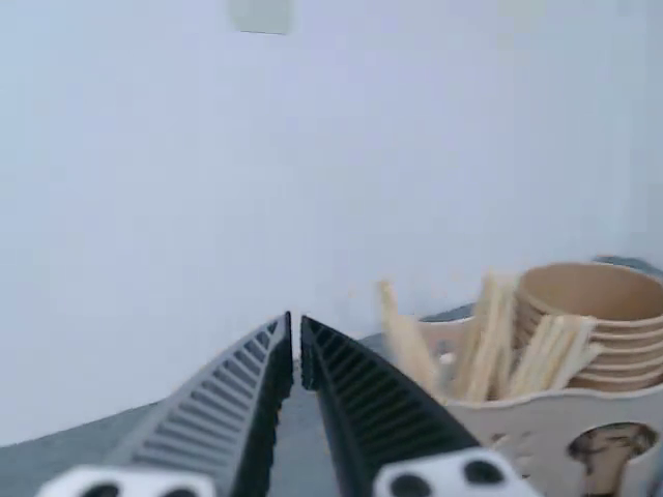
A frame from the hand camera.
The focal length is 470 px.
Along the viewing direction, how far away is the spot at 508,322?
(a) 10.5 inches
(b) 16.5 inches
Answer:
a
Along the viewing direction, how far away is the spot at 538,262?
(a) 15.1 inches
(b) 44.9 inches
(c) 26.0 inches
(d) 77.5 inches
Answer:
c
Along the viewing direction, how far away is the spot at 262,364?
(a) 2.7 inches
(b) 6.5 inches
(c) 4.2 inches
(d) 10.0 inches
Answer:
c
